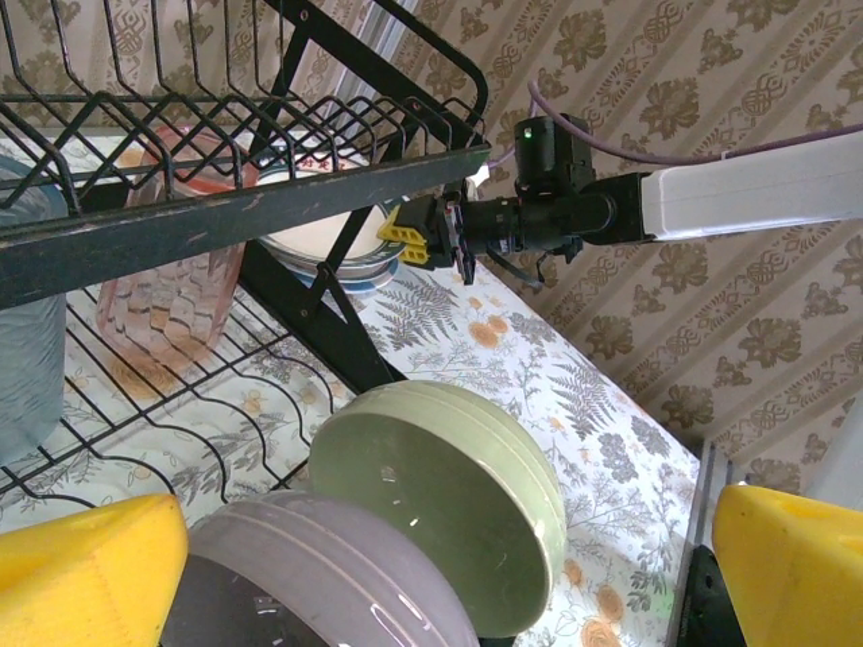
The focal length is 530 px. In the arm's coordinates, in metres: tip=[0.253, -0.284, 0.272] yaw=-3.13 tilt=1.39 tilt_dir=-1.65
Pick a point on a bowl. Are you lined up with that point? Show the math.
Bowl: at (433, 479)
Spot straight below the gripper: below the picture
Offset right in the picture ≈ 0.084 m
Offset up in the picture ≈ 0.145 m
Picture right, in the arm's axes = (cos(yaw), sin(yaw)) = (cos(-3.13), sin(-3.13)) = (-1.000, -0.012)
Picture up, in the arm's axes = (-sin(yaw), cos(yaw)) = (0.012, -1.000)
Move = offset right × picture right + offset up × picture up = 0.084 × (-1.000, -0.012) + 0.145 × (0.012, -1.000) = (-0.082, -0.146) m
New position = tip + move = (0.253, -0.284) + (-0.082, -0.146) = (0.171, -0.430) m
Length of the move = √((-0.082)² + (-0.146)²) = 0.167 m
Lined up (within 0.02 m)? 0.167 ≥ 0.02, so no
